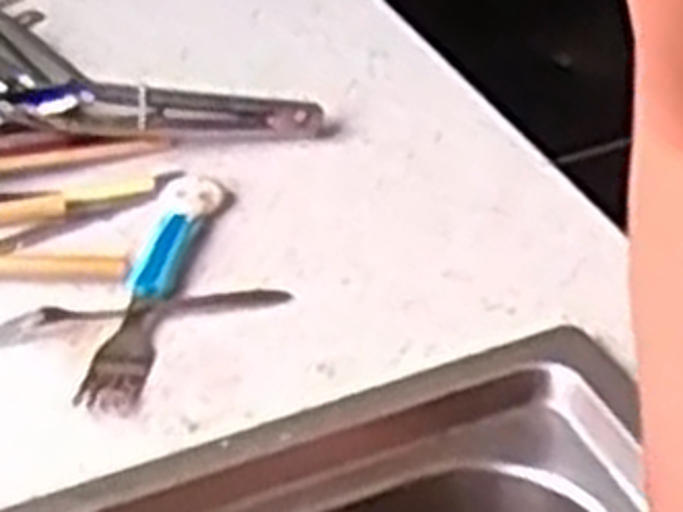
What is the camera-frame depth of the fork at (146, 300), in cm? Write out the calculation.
Edge pixels: (205, 176), (98, 412)
Actual size across the line of sight ≈ 11.0 cm
Size in pixels = √((205 − 98)² + (412 − 176)²) = 259 px
Focal length ≈ 1610 px
Depth = focal length × actual size ÷ size in pixels = 1610 × 11.0 ÷ 259 = 68.4 cm
